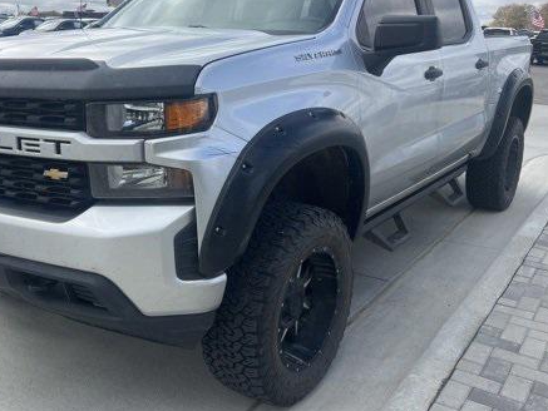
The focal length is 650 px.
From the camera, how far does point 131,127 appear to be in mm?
2082

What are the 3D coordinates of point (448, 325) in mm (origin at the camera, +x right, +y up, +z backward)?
(906, -625, -3491)

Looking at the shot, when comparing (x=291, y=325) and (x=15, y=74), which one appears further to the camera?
(x=291, y=325)

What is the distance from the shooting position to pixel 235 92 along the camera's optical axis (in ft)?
7.36

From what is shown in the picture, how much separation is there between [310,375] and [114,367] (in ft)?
2.99

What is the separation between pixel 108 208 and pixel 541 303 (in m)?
2.71

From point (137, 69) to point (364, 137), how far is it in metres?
1.29

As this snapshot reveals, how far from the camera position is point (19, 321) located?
334 centimetres

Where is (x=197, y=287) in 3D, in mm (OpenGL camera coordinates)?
(-257, -276, -2178)

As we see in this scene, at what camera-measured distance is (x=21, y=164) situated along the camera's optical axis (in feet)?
7.37

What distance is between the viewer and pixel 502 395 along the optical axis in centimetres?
286

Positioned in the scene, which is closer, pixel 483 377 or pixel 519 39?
pixel 483 377

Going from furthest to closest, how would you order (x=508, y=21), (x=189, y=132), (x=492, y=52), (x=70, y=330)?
(x=508, y=21)
(x=492, y=52)
(x=70, y=330)
(x=189, y=132)

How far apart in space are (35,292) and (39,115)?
2.07ft

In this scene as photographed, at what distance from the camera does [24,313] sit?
11.2 ft

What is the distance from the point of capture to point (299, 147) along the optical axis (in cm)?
239

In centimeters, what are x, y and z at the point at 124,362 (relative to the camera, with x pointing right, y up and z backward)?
(-70, -74, -301)

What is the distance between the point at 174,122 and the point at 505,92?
3763 mm

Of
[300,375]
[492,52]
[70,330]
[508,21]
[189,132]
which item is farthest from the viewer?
[508,21]

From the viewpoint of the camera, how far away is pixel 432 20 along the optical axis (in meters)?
3.05

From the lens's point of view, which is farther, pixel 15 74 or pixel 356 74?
pixel 356 74

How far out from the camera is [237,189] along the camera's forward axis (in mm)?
2167

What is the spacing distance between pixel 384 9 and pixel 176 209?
1938 millimetres
